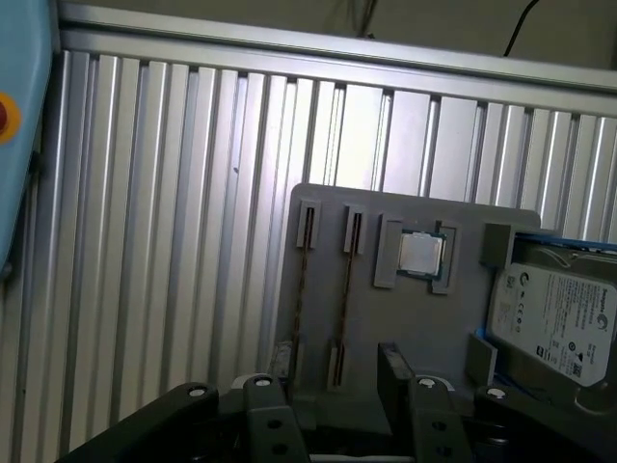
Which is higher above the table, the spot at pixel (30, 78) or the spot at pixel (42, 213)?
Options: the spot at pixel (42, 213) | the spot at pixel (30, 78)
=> the spot at pixel (30, 78)
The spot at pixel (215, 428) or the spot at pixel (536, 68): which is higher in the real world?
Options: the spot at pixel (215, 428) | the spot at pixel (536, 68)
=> the spot at pixel (215, 428)
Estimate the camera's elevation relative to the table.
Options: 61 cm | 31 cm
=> 31 cm
